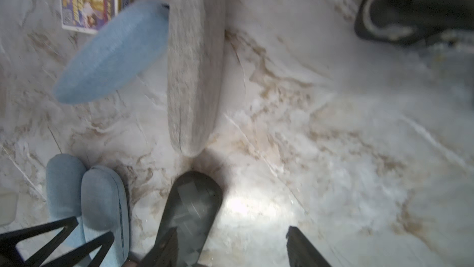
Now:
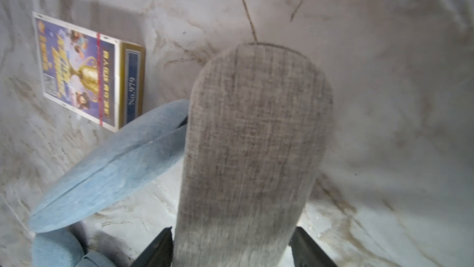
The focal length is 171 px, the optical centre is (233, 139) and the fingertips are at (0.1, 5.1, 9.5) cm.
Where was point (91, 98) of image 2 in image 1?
[98, 16]
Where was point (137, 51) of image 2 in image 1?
out of view
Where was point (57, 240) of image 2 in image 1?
[68, 160]
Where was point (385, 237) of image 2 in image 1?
[283, 62]
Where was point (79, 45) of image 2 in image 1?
out of view
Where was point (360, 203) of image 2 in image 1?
[266, 44]
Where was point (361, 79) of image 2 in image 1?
out of view
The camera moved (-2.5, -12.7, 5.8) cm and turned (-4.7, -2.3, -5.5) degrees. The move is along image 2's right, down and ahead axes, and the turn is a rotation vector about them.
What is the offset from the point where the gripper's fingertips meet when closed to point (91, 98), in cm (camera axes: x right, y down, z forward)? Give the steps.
Same point in image 1: (98, 16)
Lens distortion: small, but non-square pixels can throw off triangulation
Depth by eye ~ 12.5 cm
Right of the camera ~ -10.4 cm
Down from the camera ~ -2.8 cm
From the fingertips = (right, down, depth) - fingertips = (-10.4, -2.8, 12.5) - (0.1, 5.1, 9.5) = (-10.5, -7.9, 3.0) cm
Would the fingertips close on that exact spot? no
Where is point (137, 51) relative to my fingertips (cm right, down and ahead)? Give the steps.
Same point in image 1: out of view, so can't triangulate
Depth by eye ~ 11.4 cm
Right of the camera ~ -6.5 cm
Down from the camera ~ -5.5 cm
From the fingertips = (right, down, depth) - fingertips = (-6.5, -5.5, 11.4) - (0.1, 5.1, 9.5) = (-6.6, -10.6, 1.9) cm
Would the fingertips close on that exact spot? no
